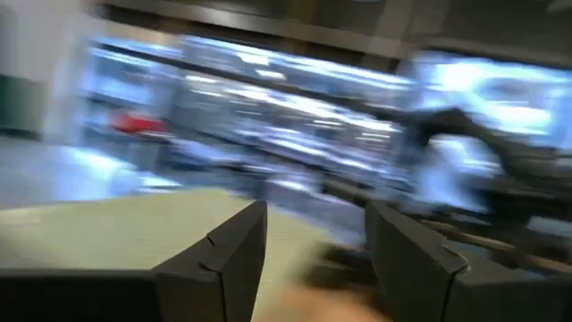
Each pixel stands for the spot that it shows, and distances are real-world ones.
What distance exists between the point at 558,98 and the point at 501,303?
2.983 metres

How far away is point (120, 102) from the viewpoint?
390.9cm

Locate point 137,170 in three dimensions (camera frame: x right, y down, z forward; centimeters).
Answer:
(-175.4, 7.6, 333.3)

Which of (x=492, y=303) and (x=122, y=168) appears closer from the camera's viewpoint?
(x=492, y=303)

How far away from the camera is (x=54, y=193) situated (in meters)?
2.570

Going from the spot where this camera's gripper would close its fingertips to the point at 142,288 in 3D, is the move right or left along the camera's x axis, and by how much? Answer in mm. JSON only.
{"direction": "left", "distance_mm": 28}

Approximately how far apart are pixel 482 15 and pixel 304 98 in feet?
6.267

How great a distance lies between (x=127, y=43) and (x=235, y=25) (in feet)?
5.182

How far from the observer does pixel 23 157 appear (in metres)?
3.217

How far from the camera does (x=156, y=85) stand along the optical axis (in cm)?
377.2

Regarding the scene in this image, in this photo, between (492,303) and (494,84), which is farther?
(494,84)

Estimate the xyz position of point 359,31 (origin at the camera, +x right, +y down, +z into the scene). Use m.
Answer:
(0.765, -1.422, 3.101)

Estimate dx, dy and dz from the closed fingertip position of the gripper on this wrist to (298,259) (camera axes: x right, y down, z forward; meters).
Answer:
(0.001, 0.087, 0.211)

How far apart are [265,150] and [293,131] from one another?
0.404 meters

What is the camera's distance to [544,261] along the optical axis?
12.64 inches

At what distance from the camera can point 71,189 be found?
2.777 meters

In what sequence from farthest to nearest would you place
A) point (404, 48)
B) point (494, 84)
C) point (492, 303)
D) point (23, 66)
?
point (23, 66)
point (404, 48)
point (494, 84)
point (492, 303)

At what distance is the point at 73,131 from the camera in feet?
13.221

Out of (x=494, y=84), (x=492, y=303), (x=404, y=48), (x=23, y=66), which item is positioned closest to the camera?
(x=492, y=303)

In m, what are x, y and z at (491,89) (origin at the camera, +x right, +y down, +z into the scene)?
(1.670, -0.610, 2.363)

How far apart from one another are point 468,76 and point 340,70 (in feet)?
4.359

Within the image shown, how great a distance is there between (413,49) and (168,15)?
3044mm

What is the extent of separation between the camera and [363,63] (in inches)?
125.93

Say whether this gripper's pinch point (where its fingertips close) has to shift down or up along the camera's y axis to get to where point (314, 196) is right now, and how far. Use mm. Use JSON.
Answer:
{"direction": "down", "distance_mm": 350}

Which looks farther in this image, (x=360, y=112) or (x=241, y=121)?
(x=241, y=121)

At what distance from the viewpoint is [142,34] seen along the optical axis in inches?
150.14

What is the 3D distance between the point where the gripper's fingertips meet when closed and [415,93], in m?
2.785
